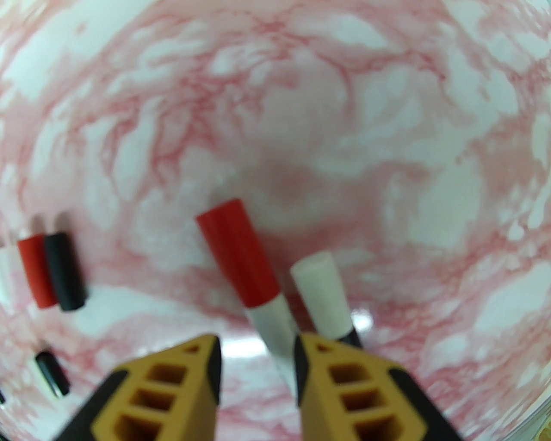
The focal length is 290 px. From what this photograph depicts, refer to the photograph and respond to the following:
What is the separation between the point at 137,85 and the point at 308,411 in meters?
0.135

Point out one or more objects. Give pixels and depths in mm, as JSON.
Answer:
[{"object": "red cap", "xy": [237, 254], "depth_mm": 97}, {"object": "white pen barrel", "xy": [276, 327], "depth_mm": 98}, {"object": "white cap", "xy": [321, 293], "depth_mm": 97}]

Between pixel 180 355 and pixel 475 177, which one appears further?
pixel 475 177

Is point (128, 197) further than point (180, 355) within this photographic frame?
Yes

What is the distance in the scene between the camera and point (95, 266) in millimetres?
117

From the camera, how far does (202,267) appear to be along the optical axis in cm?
11.2

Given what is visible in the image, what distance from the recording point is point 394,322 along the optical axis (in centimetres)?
10.9

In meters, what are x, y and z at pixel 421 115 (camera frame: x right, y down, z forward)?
(0.068, -0.038, 0.100)

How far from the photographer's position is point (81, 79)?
0.359 feet

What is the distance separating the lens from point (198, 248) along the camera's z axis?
11.2 cm

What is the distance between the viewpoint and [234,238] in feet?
0.317

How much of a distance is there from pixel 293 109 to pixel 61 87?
0.389 ft

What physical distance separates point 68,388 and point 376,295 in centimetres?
19.4

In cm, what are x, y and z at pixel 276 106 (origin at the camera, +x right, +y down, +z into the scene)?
(0.7, -3.9, 10.5)

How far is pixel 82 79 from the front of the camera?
0.109 metres

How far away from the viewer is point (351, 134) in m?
0.104

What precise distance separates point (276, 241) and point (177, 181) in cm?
4.5
